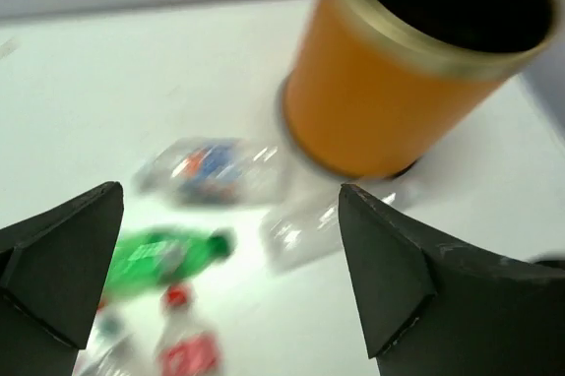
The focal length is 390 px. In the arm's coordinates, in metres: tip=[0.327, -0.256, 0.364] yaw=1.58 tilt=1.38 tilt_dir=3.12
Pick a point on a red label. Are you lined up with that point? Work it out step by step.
Red label: at (194, 356)
Spot straight below the gripper: (197, 302)
Error right in the picture ≈ -0.002 m
Error up in the picture ≈ -0.057 m
Picture right, in the arm's axes = (cos(yaw), sin(yaw)) = (cos(1.58), sin(1.58)) = (-0.009, 1.000)
Picture up, in the arm's axes = (-sin(yaw), cos(yaw)) = (-1.000, -0.009)
Move = error right × picture right + error up × picture up = -0.002 × (-0.009, 1.000) + (-0.057) × (-1.000, -0.009) = (0.057, -0.001) m
New position = tip + move = (0.327, -0.256) + (0.057, -0.001) = (0.384, -0.257) m
Length of the move = √(0.057² + (-0.001)²) = 0.057 m
Lined up (within 0.02 m)? 0.057 ≥ 0.02, so no
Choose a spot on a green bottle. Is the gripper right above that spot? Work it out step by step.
Green bottle: at (150, 258)
Spot straight below the gripper: (197, 302)
Error right in the picture ≈ -0.055 m
Error up in the picture ≈ 0.037 m
Picture right, in the arm's axes = (cos(yaw), sin(yaw)) = (cos(1.58), sin(1.58)) = (-0.009, 1.000)
Picture up, in the arm's axes = (-sin(yaw), cos(yaw)) = (-1.000, -0.009)
Move = error right × picture right + error up × picture up = -0.055 × (-0.009, 1.000) + 0.037 × (-1.000, -0.009) = (-0.037, -0.055) m
New position = tip + move = (0.327, -0.256) + (-0.037, -0.055) = (0.290, -0.311) m
Length of the move = √((-0.037)² + (-0.055)²) = 0.066 m
Lined up (within 0.02 m)? 0.066 ≥ 0.02, so no
